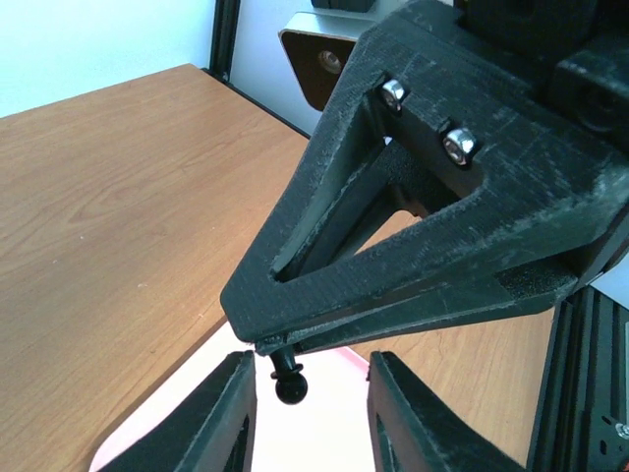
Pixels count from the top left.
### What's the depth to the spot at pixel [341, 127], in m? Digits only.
0.092

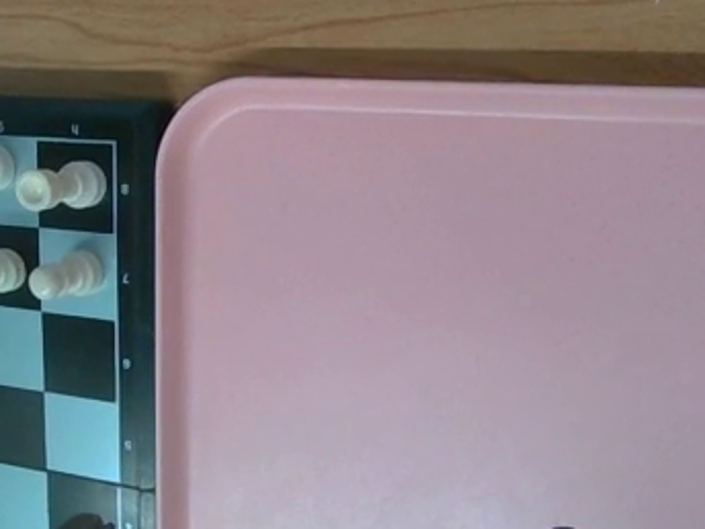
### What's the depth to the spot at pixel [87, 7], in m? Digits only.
0.289

